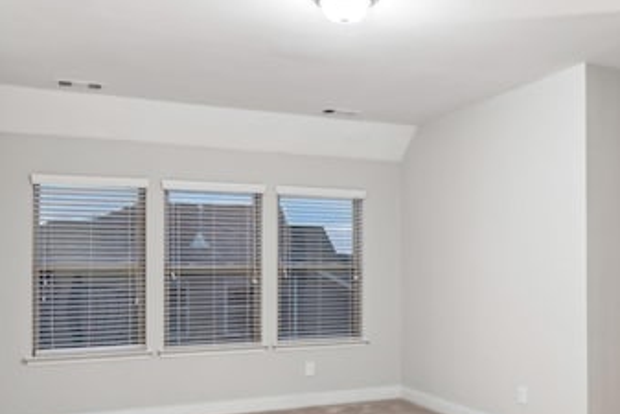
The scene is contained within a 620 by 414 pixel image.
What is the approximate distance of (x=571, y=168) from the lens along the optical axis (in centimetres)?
460

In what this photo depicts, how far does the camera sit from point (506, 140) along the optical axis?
5299 millimetres

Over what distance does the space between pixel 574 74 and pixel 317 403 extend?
12.0ft

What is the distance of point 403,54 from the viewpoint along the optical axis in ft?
14.6

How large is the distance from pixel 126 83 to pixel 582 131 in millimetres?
3233

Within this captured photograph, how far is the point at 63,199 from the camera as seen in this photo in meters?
5.88

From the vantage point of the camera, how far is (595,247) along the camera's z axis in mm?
4473

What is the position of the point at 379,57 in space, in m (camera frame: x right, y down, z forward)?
(0.46, -0.95, 4.56)

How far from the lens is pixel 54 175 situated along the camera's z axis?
579 cm

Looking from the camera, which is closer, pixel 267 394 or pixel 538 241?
pixel 538 241

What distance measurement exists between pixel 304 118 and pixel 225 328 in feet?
6.57

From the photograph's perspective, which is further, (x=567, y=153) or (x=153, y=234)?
(x=153, y=234)

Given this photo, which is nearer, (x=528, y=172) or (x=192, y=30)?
(x=192, y=30)

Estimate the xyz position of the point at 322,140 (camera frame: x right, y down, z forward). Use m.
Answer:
(0.13, -0.60, 6.55)

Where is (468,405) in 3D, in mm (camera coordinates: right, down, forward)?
(1311, 1645, 5591)

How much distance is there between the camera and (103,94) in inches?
222

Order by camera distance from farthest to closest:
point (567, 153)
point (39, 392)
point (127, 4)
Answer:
point (39, 392)
point (567, 153)
point (127, 4)

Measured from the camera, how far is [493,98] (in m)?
5.48

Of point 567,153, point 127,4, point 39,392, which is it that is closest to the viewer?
point 127,4

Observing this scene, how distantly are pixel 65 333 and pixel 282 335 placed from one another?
6.10 feet

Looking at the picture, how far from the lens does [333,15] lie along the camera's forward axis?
3514 mm

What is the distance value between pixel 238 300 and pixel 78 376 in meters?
1.47

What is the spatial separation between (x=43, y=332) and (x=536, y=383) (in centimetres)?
387
